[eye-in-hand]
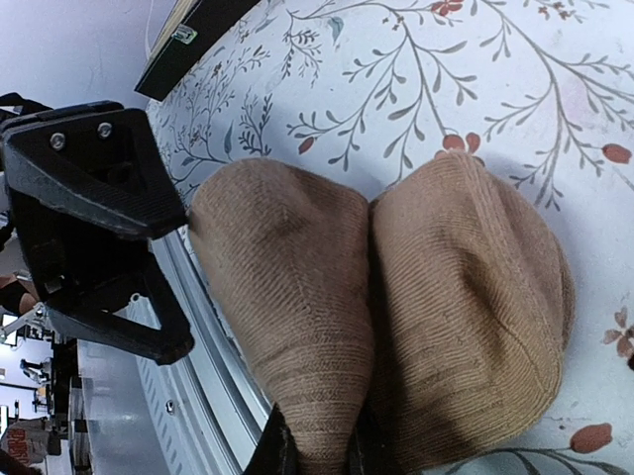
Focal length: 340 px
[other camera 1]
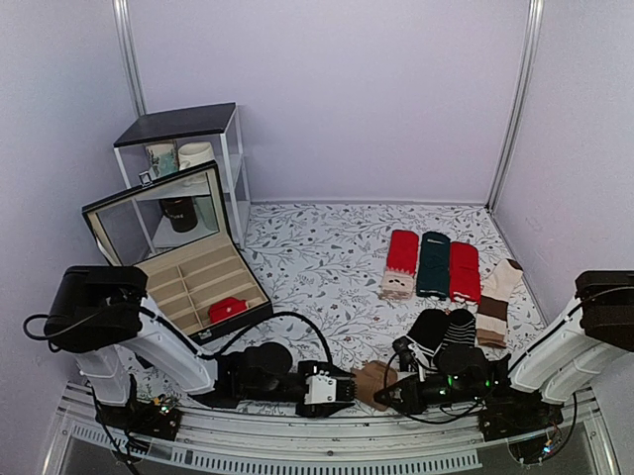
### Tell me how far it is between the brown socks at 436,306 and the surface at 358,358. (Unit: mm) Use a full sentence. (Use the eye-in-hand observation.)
The surface at 358,358 lies at a distance from the brown socks at 436,306 of about 21 millimetres.

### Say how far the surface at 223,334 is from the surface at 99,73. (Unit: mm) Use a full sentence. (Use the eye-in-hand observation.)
Measured point to point, the surface at 223,334 and the surface at 99,73 are 647 millimetres apart.

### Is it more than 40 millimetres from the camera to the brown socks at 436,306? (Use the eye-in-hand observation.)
Yes

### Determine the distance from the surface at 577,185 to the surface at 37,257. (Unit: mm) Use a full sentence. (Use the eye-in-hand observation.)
The vector from the surface at 577,185 to the surface at 37,257 has a length of 198 millimetres.

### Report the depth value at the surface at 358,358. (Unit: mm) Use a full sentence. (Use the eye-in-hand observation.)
The estimated depth of the surface at 358,358 from the camera is 72 millimetres.

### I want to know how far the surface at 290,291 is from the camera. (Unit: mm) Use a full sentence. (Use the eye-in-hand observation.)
The distance from the camera to the surface at 290,291 is 76 millimetres.

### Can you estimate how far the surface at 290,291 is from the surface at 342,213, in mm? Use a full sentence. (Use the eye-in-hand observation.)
The surface at 290,291 lies at a distance from the surface at 342,213 of about 32 millimetres.

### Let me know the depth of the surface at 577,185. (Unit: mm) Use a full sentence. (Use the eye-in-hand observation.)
The surface at 577,185 appears at a camera distance of 68 millimetres.

